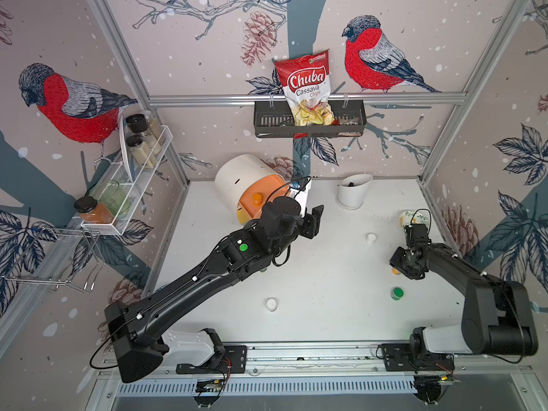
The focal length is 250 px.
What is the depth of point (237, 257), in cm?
45.8
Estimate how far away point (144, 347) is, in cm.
39.8
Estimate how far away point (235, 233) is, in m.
0.497
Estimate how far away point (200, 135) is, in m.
1.091
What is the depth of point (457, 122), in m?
1.011
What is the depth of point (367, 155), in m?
1.203
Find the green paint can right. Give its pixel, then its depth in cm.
(397, 293), 84.1 cm
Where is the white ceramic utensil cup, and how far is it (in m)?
(351, 190), 1.062 m
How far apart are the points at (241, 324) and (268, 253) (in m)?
0.461
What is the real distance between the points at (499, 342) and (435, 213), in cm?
79.2
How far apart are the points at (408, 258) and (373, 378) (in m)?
0.358
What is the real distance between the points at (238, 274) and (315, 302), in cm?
50.0
